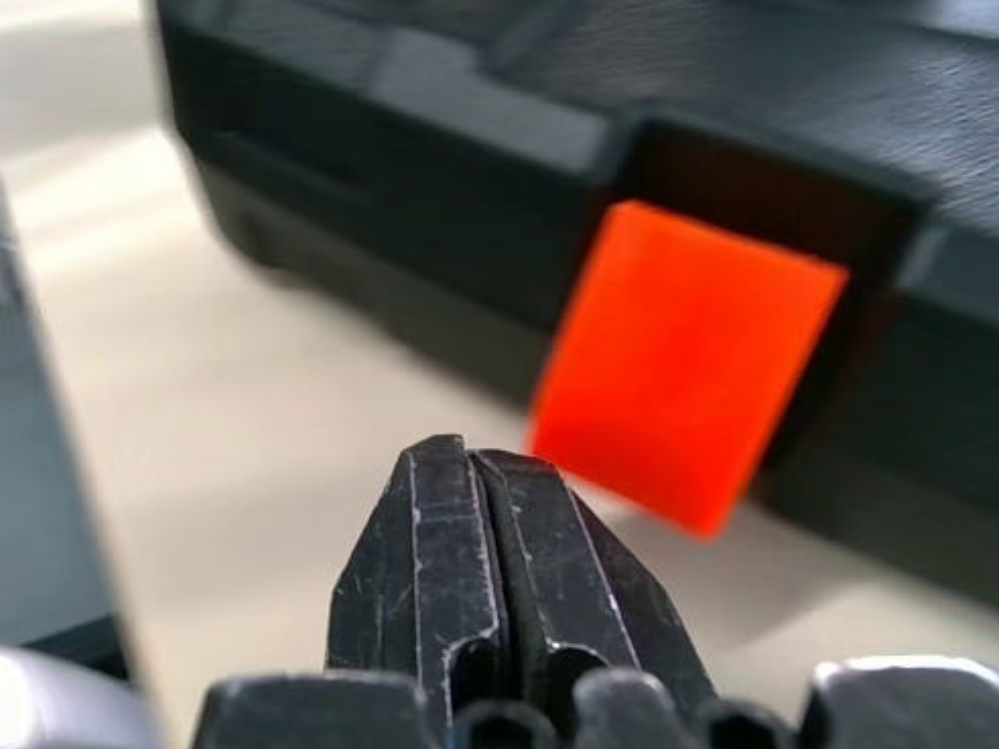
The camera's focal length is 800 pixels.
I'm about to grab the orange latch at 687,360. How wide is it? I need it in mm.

31mm

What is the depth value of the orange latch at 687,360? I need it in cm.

10.6cm

